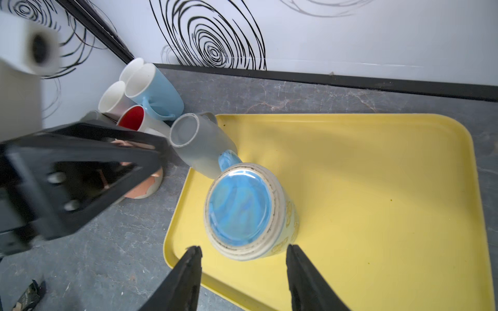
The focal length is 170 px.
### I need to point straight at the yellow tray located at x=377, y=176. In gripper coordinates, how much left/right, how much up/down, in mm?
right 175 / down 36

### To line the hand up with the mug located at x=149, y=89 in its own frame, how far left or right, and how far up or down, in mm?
left 179 / up 42

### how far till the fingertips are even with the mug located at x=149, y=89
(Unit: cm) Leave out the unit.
30

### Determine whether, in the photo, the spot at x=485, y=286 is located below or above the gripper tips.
below

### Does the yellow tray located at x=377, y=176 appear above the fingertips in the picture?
yes

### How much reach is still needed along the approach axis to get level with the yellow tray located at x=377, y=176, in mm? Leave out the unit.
124

